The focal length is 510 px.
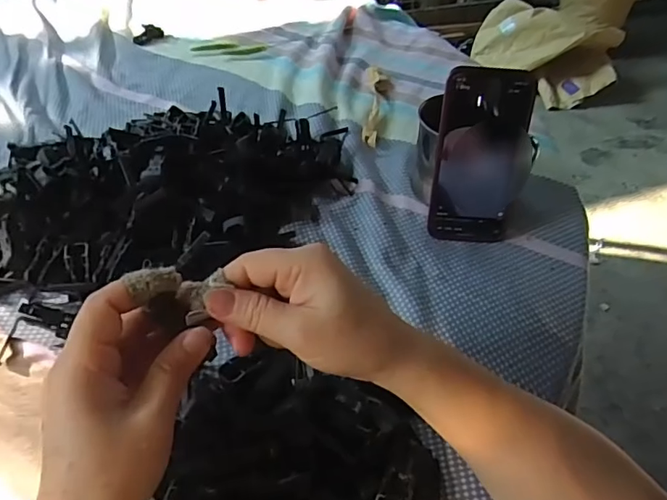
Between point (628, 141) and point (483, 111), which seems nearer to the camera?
point (483, 111)

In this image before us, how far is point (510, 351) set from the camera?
40.7cm

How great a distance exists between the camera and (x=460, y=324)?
42.5 cm

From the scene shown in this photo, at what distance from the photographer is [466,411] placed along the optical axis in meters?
0.29

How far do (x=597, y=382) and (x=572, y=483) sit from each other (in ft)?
3.91

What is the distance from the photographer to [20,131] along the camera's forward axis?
63.7 centimetres

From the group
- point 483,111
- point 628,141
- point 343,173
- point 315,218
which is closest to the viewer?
point 483,111

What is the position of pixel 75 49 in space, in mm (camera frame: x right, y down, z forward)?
(-391, -304, 807)

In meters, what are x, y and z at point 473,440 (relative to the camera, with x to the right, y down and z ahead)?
(0.081, 0.110, 0.293)

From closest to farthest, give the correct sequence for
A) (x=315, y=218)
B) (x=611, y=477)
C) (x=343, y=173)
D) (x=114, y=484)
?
(x=114, y=484)
(x=611, y=477)
(x=315, y=218)
(x=343, y=173)

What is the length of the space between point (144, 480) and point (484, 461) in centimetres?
18.6

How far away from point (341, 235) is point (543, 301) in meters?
0.20

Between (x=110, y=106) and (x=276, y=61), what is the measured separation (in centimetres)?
24.4

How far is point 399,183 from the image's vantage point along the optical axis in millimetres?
560

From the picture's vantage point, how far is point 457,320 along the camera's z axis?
1.402ft

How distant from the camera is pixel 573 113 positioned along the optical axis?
2.48 m

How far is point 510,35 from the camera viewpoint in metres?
2.61

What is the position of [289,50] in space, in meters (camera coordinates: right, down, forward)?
(-0.067, -0.311, 0.806)

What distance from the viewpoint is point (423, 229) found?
1.666 feet

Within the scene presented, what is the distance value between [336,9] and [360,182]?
55.1 centimetres

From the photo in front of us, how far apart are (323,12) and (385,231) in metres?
0.63

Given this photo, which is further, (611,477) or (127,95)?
(127,95)

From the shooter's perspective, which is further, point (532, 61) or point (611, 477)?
point (532, 61)
